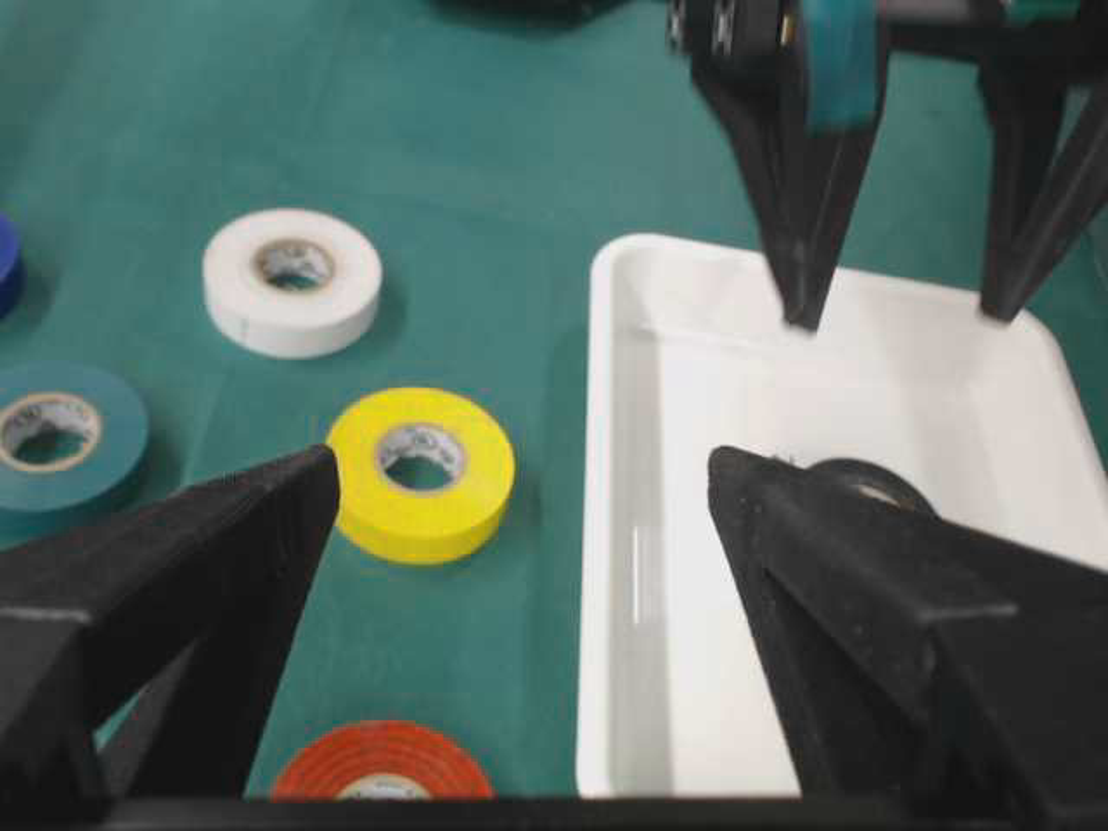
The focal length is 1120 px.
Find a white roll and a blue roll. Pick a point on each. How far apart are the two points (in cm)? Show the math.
White roll: pixel (289, 276), depth ≈ 50.1 cm
Blue roll: pixel (75, 425), depth ≈ 42.7 cm
Difference across the image ≈ 9.3 cm
Depth difference = 50.1 - 42.7 = 7.4 cm
Total distance = √(difference across the image² + depth difference²) = √(9.3² + 7.4²) = 11.9 cm
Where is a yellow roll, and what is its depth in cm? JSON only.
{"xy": [399, 523], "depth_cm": 41.7}
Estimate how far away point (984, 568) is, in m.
0.098
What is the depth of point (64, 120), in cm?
54.5
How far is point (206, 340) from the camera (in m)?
0.476
